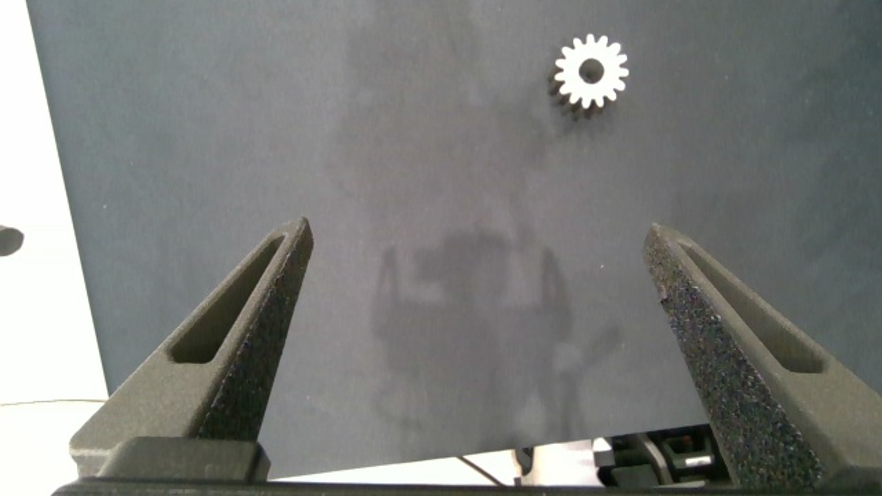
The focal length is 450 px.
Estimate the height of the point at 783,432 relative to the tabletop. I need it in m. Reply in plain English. It's 0.223 metres up.
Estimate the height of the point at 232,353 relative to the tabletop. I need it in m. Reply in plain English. It's 0.220 metres up.
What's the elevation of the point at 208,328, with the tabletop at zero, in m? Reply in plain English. It's 0.213 metres up.
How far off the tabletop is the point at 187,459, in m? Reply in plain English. Its height is 0.239 metres.
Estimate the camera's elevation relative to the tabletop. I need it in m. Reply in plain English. It's 0.295 metres up.
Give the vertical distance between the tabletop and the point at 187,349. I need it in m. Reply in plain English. It's 0.218 metres up.
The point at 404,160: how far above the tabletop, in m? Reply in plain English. Its height is 0.000 metres.
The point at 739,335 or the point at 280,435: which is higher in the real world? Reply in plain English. It's the point at 739,335.
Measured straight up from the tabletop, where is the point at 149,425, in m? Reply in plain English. Its height is 0.234 metres.
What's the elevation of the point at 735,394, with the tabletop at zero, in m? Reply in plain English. Its height is 0.210 metres.
